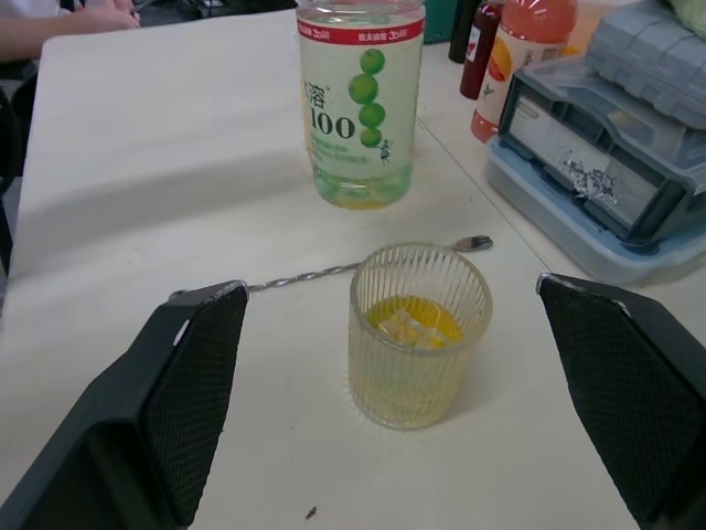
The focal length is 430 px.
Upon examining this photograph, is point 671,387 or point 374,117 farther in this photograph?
point 374,117

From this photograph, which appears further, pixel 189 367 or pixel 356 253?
pixel 356 253

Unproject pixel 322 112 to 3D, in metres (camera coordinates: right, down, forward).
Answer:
(-0.022, -0.113, 0.326)

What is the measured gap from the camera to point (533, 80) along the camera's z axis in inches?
13.66

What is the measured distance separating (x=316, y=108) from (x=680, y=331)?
0.302m

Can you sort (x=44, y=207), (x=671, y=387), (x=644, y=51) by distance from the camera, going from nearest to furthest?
(x=671, y=387) < (x=644, y=51) < (x=44, y=207)

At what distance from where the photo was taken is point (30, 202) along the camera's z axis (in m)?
0.368

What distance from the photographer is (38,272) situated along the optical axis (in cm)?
32.0

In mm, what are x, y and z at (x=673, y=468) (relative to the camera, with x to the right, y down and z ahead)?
(47, 30, 62)

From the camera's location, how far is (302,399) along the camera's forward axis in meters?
0.268

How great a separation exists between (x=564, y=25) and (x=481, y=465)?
357mm

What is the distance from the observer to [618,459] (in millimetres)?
74

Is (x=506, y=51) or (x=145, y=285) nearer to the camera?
(x=145, y=285)

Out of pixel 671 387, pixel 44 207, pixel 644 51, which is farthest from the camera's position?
pixel 44 207

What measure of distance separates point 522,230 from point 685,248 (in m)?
0.116

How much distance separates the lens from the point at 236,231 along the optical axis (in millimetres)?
357

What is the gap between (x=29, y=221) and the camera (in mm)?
354

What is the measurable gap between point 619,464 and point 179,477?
7.3 cm

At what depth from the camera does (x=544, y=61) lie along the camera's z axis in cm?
38.2

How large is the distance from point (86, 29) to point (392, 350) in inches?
35.74

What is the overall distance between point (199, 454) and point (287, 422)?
0.647 ft

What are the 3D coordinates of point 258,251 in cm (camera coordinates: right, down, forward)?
(-7.4, -0.9, 34.5)

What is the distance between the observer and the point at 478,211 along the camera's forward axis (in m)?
0.390
